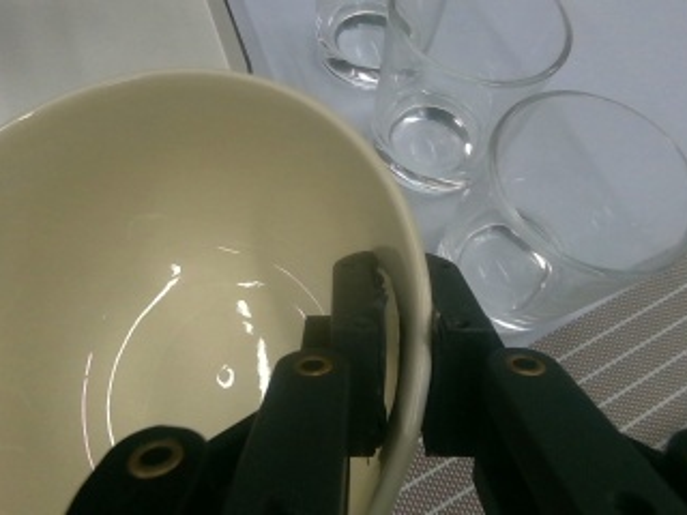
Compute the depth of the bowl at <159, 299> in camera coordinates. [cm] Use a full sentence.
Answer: The camera sees the bowl at <159, 299> at a depth of 16.1 cm.
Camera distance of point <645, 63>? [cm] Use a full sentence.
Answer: Point <645, 63> sits 30.1 cm from the camera.
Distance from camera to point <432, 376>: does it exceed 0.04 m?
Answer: Yep.
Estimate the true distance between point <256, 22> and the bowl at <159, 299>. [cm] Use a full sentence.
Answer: Measured in 3D, the distance from point <256, 22> to the bowl at <159, 299> is 19.9 cm.
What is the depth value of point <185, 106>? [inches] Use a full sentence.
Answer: The distance from the camera to point <185, 106> is 4.7 in.
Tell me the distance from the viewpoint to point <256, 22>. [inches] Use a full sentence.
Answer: Point <256, 22> lies at roughly 11.1 in from the camera.
